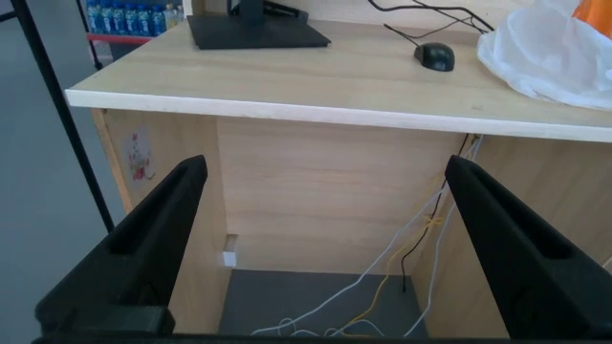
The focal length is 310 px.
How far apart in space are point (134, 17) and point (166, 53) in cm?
131.8

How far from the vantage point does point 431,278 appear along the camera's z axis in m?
1.098

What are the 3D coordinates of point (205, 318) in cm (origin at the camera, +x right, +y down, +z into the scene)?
(-28.6, 40.7, 89.9)

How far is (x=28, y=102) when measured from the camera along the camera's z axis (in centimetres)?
191.3

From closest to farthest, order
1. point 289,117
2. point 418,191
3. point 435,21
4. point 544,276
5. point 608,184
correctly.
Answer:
1. point 544,276
2. point 289,117
3. point 608,184
4. point 435,21
5. point 418,191

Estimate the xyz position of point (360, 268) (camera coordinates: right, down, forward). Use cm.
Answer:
(22.7, 37.1, 126.8)

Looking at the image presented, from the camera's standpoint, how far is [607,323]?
6.4cm

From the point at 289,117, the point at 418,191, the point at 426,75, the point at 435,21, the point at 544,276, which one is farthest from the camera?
the point at 418,191

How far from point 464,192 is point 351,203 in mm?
928

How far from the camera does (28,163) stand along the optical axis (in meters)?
1.583

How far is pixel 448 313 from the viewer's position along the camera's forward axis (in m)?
0.999

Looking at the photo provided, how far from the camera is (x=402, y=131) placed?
0.874 m

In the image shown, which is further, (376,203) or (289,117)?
(376,203)

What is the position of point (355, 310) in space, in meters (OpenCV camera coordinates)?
(0.189, 0.491, 1.156)

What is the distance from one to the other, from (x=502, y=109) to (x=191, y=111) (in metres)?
0.383

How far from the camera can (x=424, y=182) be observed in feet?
3.244

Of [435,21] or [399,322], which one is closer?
[435,21]

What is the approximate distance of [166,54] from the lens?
45.8 centimetres

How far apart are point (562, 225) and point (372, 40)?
527 millimetres

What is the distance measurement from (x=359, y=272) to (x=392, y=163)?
55.0cm

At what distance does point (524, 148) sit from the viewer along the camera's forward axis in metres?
0.710

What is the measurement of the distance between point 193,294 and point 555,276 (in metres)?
0.826
